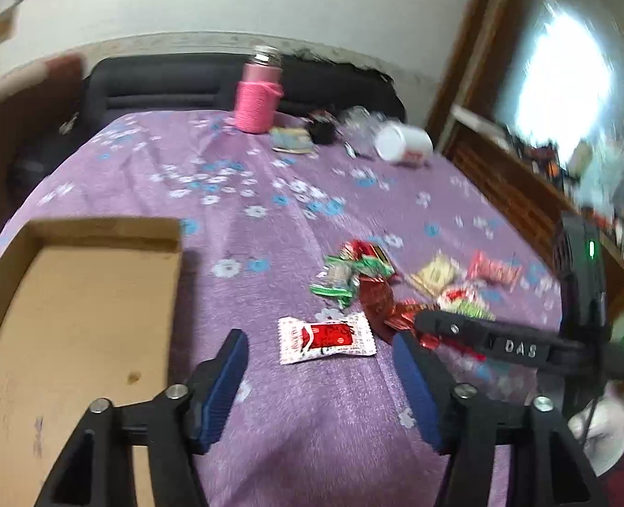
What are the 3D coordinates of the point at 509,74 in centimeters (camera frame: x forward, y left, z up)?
(103.4, -106.6, 99.5)

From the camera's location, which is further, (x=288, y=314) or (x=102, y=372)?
(x=288, y=314)

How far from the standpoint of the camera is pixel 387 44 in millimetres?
1373

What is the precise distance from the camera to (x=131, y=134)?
44.2 cm

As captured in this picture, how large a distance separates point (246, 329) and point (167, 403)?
0.157 meters

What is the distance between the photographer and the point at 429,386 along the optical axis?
0.079 meters

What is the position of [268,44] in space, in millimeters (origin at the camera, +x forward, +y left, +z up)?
(1286, 256, 1192)

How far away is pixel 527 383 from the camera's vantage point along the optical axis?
0.749 ft

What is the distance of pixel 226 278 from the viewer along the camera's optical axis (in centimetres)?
25.9

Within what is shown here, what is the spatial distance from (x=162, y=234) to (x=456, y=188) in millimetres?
588

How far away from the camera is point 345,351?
0.227 metres

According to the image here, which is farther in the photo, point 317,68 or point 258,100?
point 317,68

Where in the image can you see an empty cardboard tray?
[79,332]

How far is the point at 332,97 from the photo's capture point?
1367 millimetres

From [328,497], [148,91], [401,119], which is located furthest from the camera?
[401,119]

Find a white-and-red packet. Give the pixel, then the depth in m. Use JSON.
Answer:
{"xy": [326, 339], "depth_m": 0.232}

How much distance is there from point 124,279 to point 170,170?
8.45 inches

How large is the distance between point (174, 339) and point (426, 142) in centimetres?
60.5

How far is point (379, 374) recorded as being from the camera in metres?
0.219
